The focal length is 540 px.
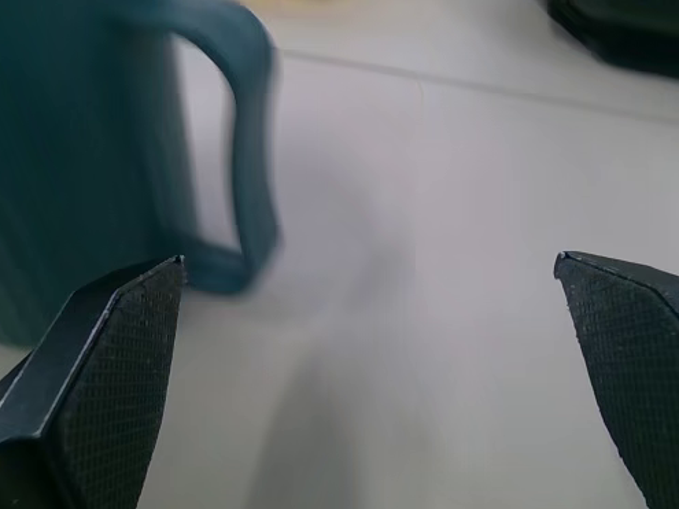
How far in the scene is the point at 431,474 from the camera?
5.16 inches

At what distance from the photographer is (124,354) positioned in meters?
0.071

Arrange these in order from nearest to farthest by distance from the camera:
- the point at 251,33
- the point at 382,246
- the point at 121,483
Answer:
the point at 121,483 < the point at 251,33 < the point at 382,246

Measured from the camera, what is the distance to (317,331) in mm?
157

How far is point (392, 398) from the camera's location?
0.144 metres

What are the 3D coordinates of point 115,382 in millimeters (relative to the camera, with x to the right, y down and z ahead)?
(-29, 16, 68)

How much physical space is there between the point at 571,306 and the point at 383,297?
0.244ft

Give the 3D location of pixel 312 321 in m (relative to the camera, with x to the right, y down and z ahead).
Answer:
(-0.008, 0.020, 0.159)

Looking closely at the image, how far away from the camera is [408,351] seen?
0.505ft

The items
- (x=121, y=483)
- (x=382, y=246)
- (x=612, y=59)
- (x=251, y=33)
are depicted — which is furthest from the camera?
(x=612, y=59)

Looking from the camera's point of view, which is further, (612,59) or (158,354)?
(612,59)

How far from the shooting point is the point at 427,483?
5.10 inches

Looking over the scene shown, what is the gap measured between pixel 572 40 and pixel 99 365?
348 millimetres

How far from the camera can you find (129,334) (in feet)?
0.239

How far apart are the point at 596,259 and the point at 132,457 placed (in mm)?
80

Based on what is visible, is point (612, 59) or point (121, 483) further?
point (612, 59)

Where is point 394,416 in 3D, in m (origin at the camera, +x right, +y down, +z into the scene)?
(0.014, 0.042, 0.141)

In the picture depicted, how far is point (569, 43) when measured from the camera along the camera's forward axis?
1.077ft

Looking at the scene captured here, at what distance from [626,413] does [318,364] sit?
8.4cm

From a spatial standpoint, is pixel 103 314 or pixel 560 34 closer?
pixel 103 314

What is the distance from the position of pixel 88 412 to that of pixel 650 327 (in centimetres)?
7.4

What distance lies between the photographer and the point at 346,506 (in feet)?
0.410
